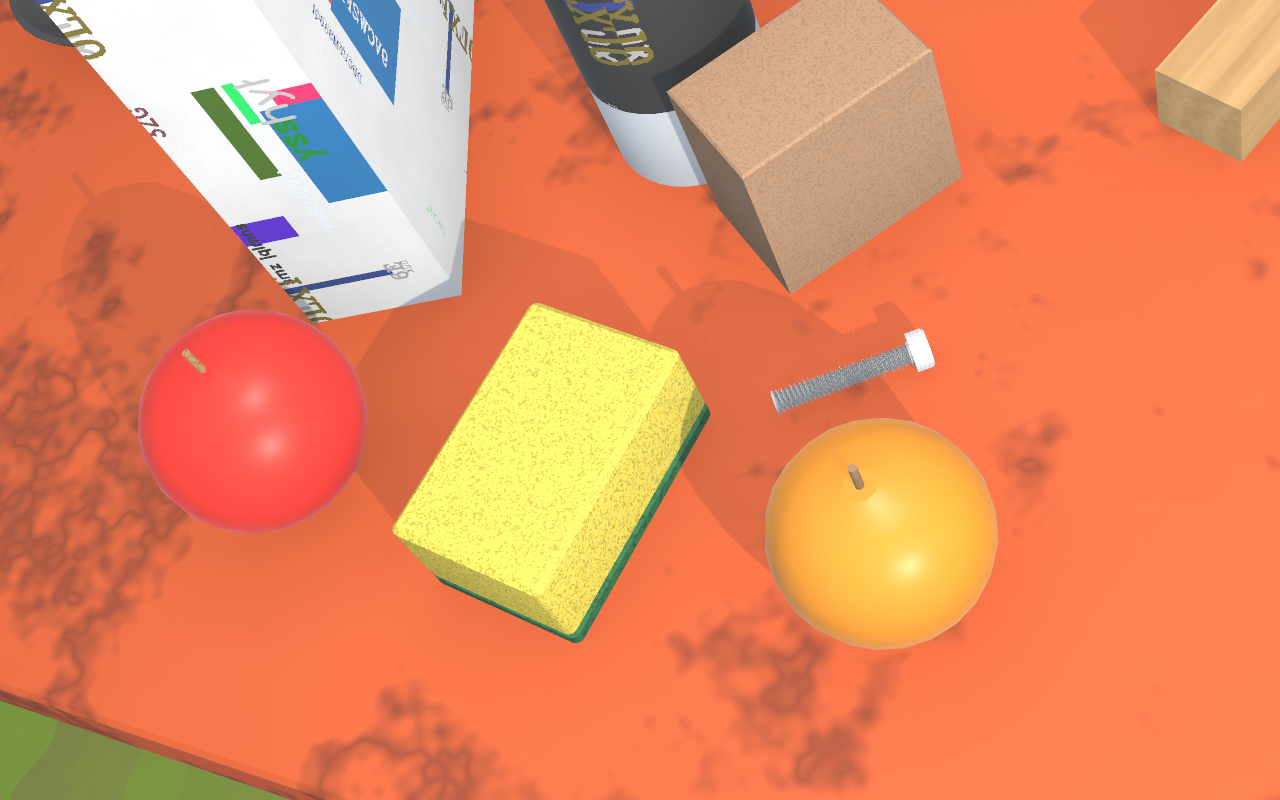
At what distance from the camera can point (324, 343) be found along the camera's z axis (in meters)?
0.550

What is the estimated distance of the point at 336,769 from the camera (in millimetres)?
526

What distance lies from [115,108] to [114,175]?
0.036 metres

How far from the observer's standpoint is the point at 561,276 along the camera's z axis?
0.593 m

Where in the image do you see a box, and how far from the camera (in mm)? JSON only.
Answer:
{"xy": [819, 132], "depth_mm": 512}

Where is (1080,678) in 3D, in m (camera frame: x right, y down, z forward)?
(0.119, 0.075, 0.472)

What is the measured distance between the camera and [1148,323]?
1.702 ft

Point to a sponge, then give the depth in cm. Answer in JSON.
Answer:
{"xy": [555, 470], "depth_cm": 50.9}

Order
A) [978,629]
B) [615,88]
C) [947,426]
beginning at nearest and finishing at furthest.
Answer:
1. [978,629]
2. [947,426]
3. [615,88]

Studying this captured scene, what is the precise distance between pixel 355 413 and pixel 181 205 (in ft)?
0.538

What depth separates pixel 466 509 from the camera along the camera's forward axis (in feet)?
1.678

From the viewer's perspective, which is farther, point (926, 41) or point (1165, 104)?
point (926, 41)

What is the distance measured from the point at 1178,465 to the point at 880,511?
0.101 m

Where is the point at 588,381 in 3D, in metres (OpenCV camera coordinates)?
(-0.015, -0.006, 0.521)

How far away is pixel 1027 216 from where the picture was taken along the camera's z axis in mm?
550

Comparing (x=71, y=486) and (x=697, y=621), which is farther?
(x=71, y=486)

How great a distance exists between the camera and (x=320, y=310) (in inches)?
23.94

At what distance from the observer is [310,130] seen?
1.723 feet

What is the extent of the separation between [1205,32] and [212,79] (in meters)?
0.297
